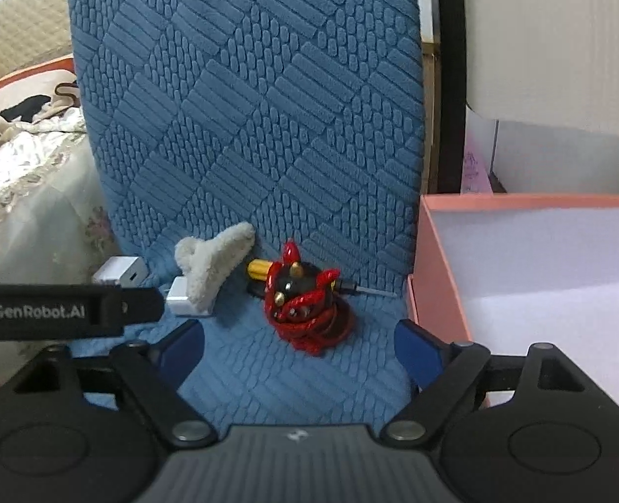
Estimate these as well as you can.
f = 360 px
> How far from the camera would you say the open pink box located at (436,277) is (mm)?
about 240 mm
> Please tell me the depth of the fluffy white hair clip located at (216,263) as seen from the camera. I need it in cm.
about 34.7 cm
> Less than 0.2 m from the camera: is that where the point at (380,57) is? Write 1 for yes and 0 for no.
0
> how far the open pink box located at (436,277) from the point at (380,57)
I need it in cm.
about 17.7 cm
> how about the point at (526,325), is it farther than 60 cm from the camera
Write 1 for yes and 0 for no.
0
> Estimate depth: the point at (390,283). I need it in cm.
about 36.3 cm
